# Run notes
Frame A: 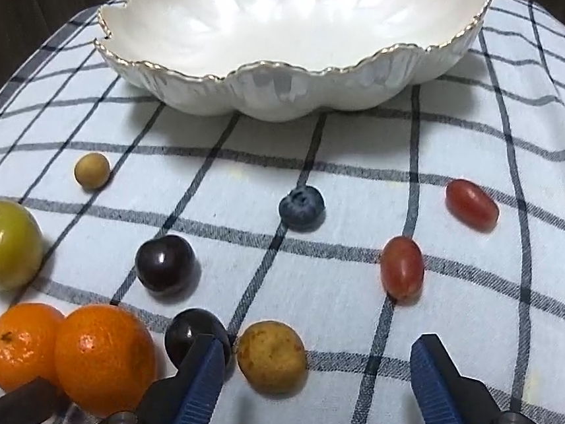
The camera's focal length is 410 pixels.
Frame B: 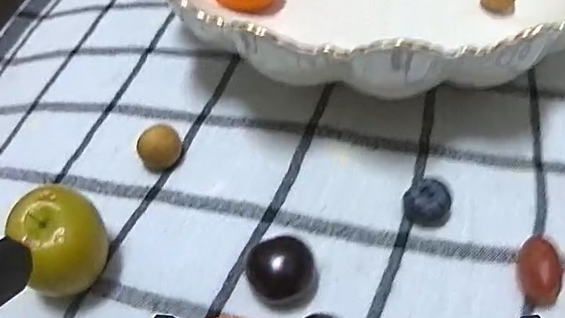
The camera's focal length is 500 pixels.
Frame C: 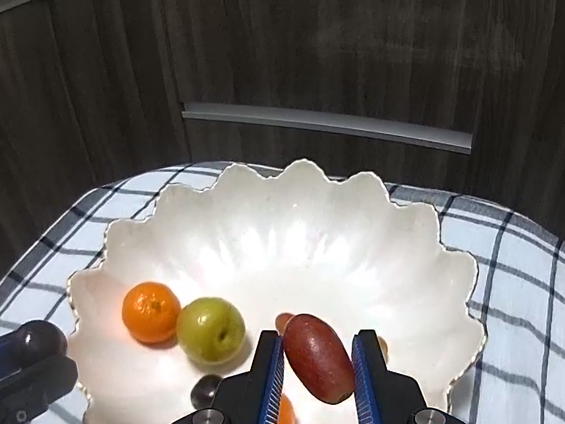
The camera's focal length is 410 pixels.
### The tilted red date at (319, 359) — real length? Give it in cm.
3.0 centimeters

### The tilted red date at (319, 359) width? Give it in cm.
1.7 centimeters

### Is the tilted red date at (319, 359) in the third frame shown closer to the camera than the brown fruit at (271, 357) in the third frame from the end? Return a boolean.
true

